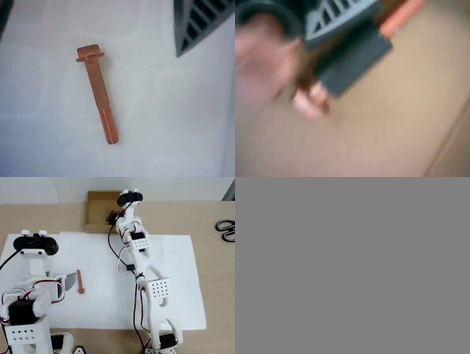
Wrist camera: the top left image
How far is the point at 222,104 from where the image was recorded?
0.246m

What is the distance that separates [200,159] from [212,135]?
3.8cm

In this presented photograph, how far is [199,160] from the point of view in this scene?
0.235m

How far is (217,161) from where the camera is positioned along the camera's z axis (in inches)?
9.19

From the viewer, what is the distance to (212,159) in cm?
23.4

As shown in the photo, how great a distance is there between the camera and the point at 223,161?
233mm

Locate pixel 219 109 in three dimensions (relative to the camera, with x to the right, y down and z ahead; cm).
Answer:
(15.1, 3.1, 24.5)

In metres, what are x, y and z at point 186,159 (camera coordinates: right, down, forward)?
(0.097, 0.100, 0.235)

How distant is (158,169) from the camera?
0.233 meters

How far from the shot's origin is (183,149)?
0.238m

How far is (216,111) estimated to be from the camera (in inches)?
9.63

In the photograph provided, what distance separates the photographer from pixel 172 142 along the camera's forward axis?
240 millimetres

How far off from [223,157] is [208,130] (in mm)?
42

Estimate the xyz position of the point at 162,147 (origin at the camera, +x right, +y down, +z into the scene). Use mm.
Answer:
(64, 85, 239)
